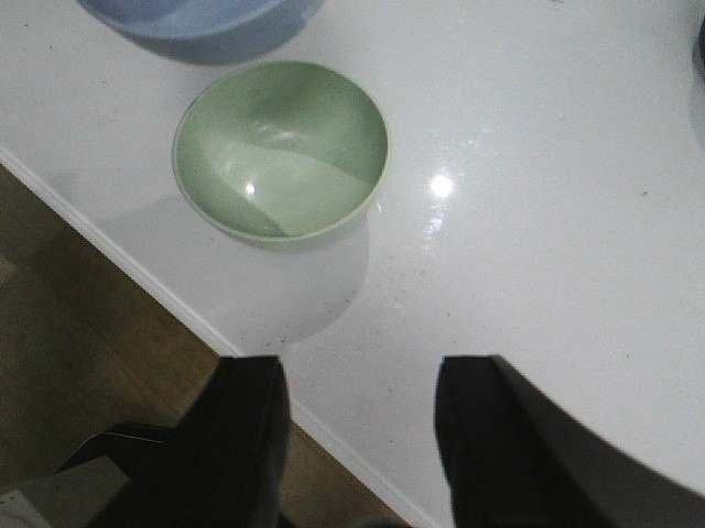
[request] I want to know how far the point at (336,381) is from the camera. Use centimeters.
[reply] It's roughly 33.0 cm from the lens.
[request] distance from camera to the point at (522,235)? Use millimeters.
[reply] Roughly 373 mm.
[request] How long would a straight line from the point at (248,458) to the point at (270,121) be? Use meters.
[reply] 0.329 m
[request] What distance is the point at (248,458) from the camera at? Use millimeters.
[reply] It's roughly 81 mm from the lens.
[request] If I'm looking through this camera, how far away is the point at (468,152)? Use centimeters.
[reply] I'd estimate 40.3 cm.
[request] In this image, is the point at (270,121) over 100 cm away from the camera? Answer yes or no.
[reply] no
